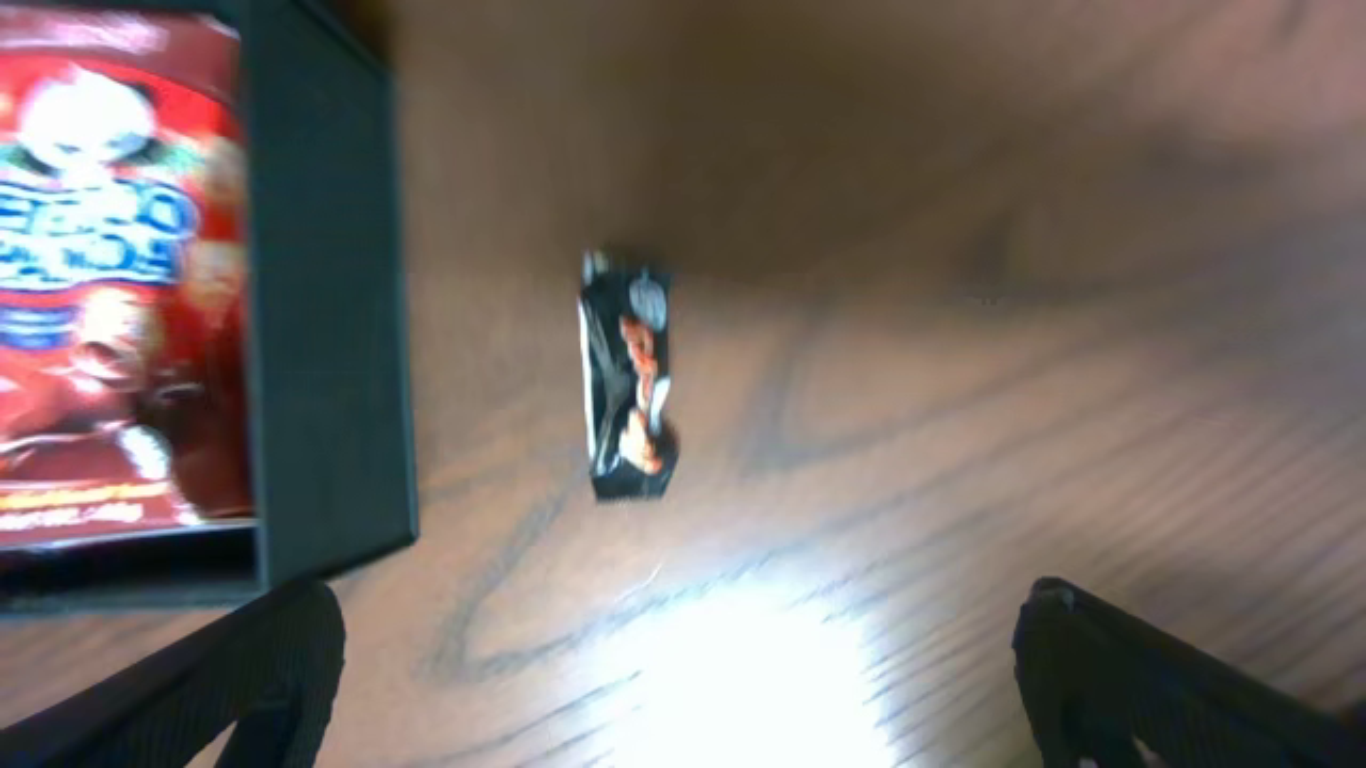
### how wide is the small dark candy wrapper, more than 1.3 centimetres?
Yes

### Let me know the length of the small dark candy wrapper.
Maybe 7.7 centimetres.

### Compare the panda biscuit carton with the small dark candy wrapper: which one is closer to the camera?
That's the panda biscuit carton.

